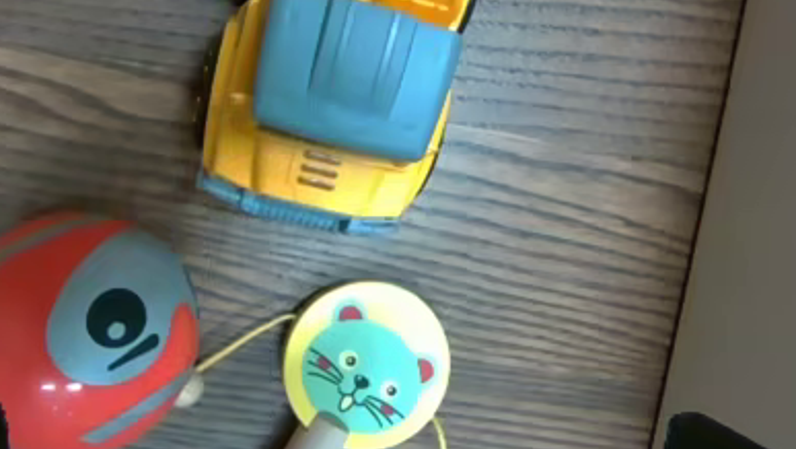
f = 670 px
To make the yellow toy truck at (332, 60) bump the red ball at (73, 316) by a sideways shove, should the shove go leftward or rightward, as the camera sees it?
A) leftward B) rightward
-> A
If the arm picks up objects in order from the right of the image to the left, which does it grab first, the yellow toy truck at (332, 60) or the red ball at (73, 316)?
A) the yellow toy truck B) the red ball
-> A
